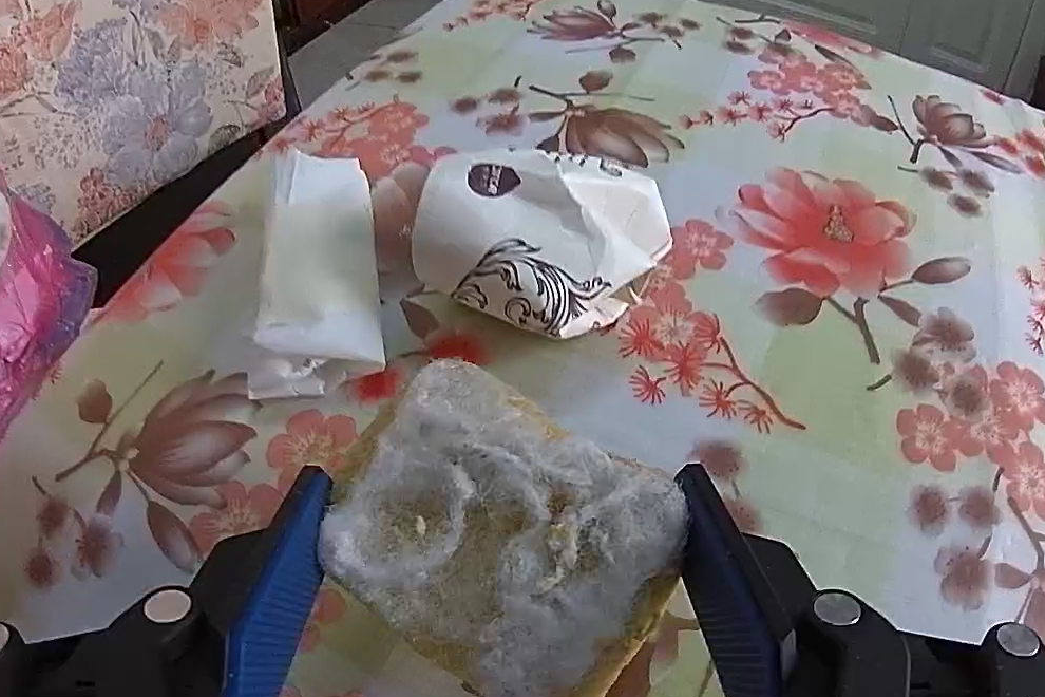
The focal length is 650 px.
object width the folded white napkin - 3.9 cm.
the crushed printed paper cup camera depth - 17.8 cm.
